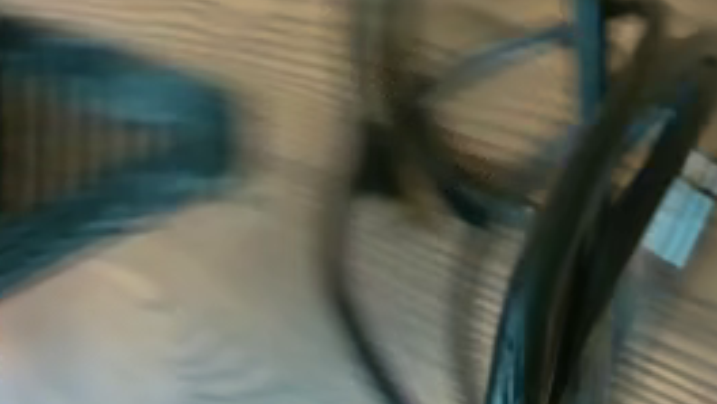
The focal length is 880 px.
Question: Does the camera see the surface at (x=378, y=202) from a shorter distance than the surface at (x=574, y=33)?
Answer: no

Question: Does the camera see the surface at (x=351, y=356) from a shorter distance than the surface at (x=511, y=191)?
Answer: no

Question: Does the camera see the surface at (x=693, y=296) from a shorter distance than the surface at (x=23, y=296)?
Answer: yes

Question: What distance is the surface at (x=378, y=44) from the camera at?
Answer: 32.4 cm

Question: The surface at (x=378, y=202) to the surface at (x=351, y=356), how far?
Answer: 6.0 cm

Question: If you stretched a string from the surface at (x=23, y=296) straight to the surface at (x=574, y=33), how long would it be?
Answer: 60.0 cm

